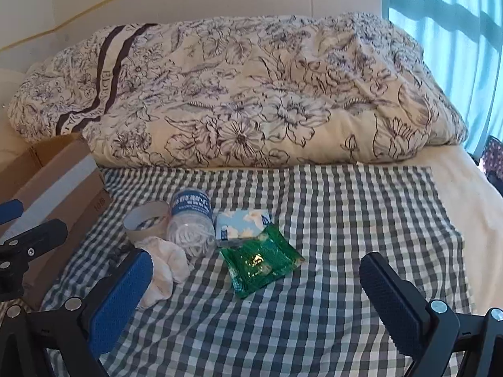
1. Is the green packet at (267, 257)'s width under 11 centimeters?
Yes
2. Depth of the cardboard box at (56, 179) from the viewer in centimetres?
28.8 centimeters
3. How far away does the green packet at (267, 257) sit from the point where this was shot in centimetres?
28.6 centimeters
